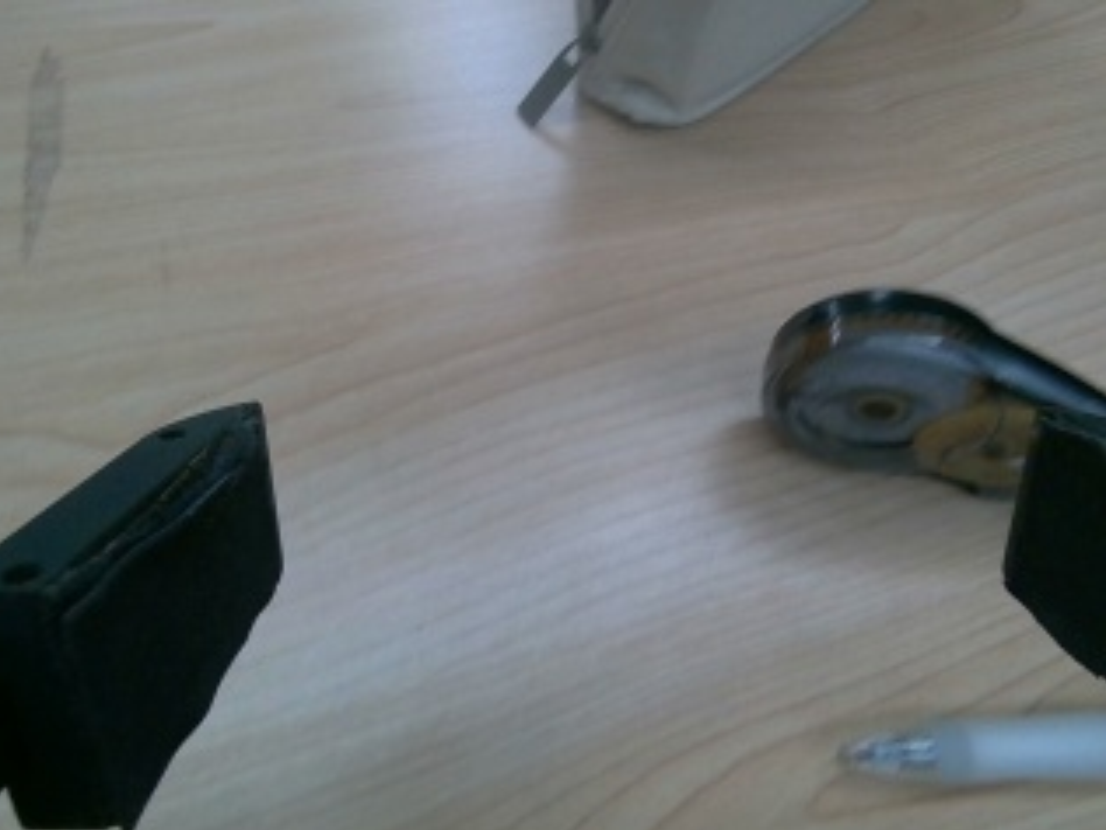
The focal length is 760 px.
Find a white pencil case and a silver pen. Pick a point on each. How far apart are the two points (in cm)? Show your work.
White pencil case: at (698, 54), depth ≈ 22.3 cm
Silver pen: at (1009, 747), depth ≈ 14.3 cm
Gap across the image ≈ 17.6 cm
Depth gap = 22.3 - 14.3 = 8.0 cm
Straight-line distance = √(gap across the image² + depth gap²) = √(17.6² + 8.0²) = 19.3 cm
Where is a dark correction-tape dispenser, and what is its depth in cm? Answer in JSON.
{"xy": [918, 397], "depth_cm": 14.7}
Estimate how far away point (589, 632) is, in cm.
15.8
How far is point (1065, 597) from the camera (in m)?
0.08
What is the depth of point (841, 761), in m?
0.15
